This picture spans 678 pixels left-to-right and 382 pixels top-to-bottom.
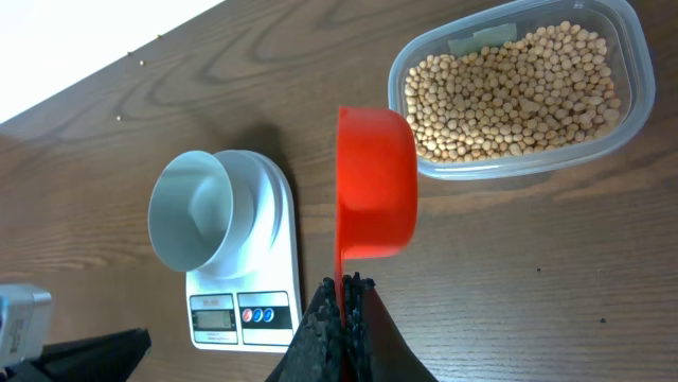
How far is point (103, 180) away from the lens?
0.56m

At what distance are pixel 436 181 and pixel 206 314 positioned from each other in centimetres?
29.4

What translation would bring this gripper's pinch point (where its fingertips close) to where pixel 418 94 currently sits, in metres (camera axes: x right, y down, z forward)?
(0.067, -0.110, 0.179)

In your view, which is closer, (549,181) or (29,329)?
(29,329)

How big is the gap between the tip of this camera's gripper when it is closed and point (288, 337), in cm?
27.7

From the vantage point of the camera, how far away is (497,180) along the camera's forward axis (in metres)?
0.29

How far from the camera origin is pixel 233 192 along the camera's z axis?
31.6 centimetres

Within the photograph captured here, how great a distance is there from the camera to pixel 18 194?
0.69m

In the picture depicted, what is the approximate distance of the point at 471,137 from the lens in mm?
255

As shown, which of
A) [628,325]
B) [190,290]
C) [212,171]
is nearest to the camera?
[628,325]

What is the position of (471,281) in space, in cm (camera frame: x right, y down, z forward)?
(11.5, 7.8, 29.0)

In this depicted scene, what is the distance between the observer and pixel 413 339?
0.30 meters

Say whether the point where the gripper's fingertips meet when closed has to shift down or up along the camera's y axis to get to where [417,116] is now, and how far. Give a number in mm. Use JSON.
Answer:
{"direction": "up", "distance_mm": 92}

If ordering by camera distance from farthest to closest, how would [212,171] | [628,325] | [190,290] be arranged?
1. [190,290]
2. [212,171]
3. [628,325]

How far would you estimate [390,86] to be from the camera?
0.887ft

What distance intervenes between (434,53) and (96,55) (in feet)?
1.94

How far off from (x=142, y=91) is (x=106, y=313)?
0.34 meters

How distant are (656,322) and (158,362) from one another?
51.3 cm

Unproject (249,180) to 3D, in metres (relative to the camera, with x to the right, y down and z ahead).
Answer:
(-0.091, -0.009, 0.363)

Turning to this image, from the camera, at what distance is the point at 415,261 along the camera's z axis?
0.31 metres

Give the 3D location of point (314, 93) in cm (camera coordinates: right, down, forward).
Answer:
(-2.5, -10.9, 39.4)

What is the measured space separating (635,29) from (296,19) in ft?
1.10

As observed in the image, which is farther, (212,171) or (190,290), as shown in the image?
(190,290)

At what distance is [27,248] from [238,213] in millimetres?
590

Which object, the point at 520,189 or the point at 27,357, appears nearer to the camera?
the point at 27,357

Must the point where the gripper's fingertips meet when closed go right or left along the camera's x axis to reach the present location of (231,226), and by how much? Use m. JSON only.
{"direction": "left", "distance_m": 0.095}

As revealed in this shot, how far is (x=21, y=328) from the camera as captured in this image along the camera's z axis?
8.04 inches
